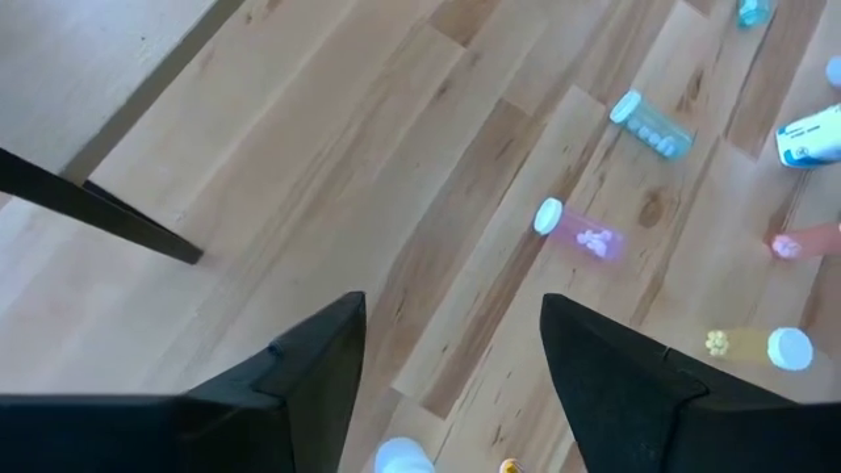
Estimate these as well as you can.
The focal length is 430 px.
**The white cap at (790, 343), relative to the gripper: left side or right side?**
right

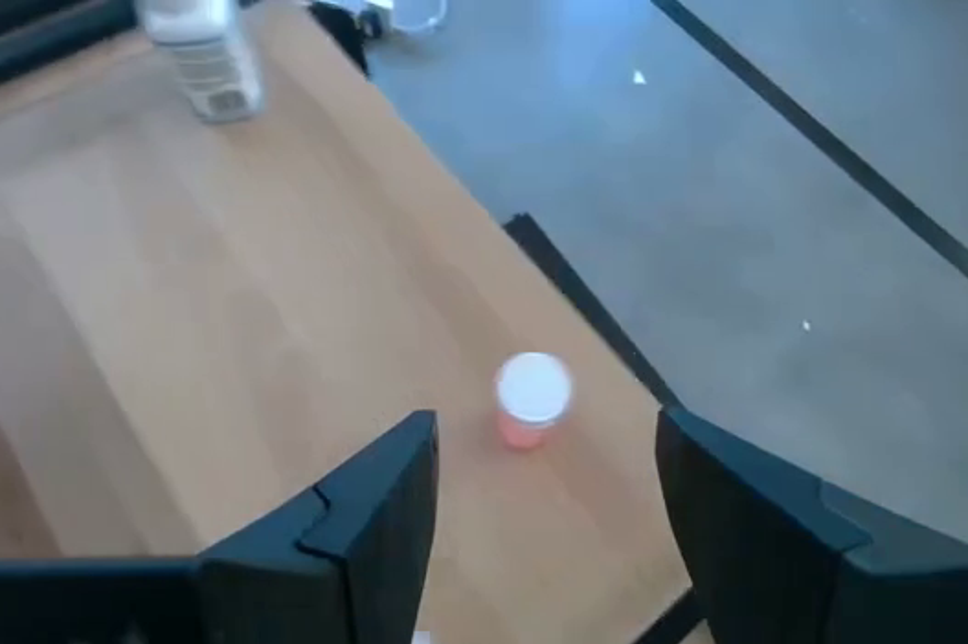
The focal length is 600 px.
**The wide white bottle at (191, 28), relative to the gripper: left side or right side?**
left

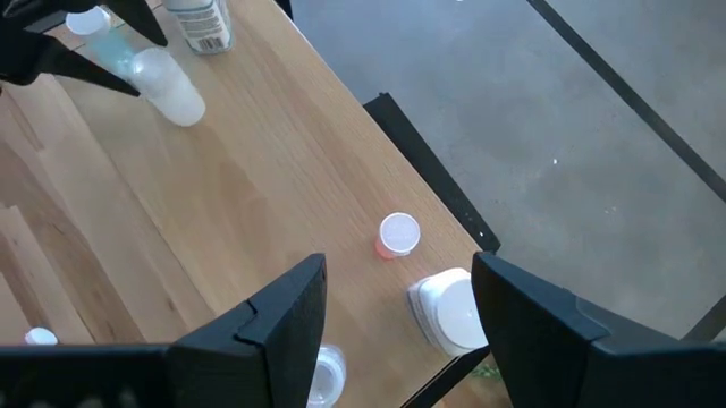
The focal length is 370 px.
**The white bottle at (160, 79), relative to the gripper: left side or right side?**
left

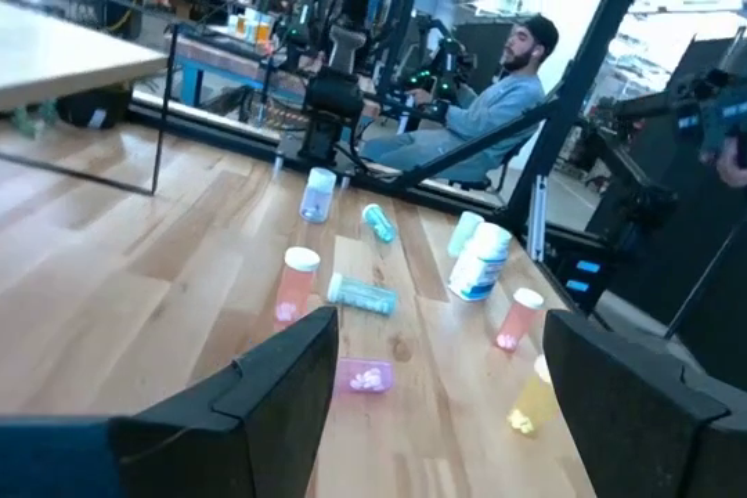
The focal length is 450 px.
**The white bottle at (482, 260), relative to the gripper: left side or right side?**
right

